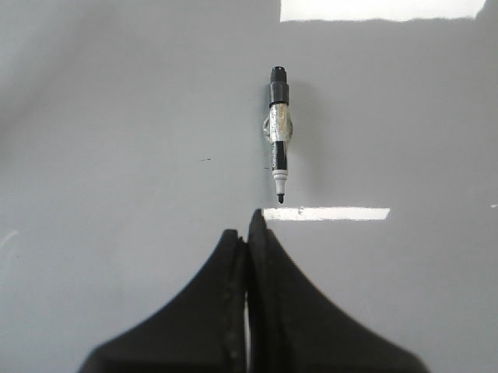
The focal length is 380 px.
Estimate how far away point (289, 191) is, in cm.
37.3
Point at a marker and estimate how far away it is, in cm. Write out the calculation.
Location: (277, 128)
Endpoints: (278, 67), (278, 198)
Size in the image = 198 - 67 = 131 px
Physical size ~ 12.9 cm
Distance = focal length * physical size / size in the image = 380 * 12.9 / 131 = 37.4 cm
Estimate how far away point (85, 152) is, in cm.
37.9
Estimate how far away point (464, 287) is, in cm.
35.9
